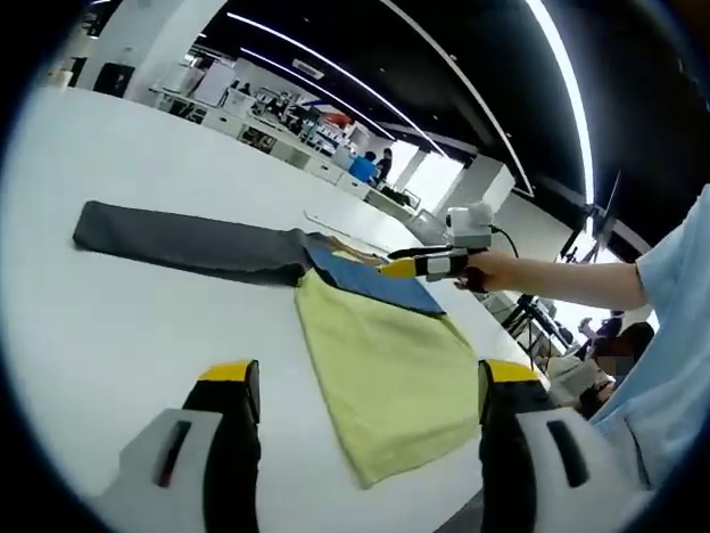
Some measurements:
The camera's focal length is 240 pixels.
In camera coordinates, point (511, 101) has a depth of 197.4 cm.
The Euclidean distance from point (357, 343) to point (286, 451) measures 15.4 cm.
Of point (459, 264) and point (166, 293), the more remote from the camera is point (459, 264).
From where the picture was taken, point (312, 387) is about 18.1 cm away.
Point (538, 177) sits 315.6 cm from the camera.
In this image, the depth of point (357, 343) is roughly 26.0 cm.
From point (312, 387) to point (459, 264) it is 25.7 cm.
